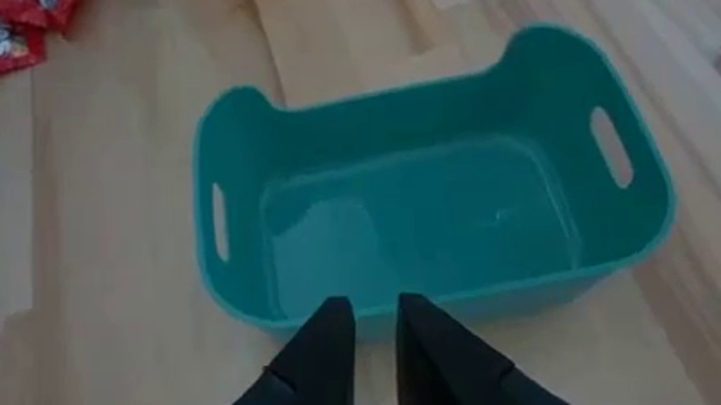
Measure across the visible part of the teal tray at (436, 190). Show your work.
Physical size ≈ 15.5 cm
Opposite edges: (199, 238), (652, 144)
Apparent size = √((652 - 199)² + (238 - 144)²) = 463 px
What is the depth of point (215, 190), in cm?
24.6
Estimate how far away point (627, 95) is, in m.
0.198
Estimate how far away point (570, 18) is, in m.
0.296
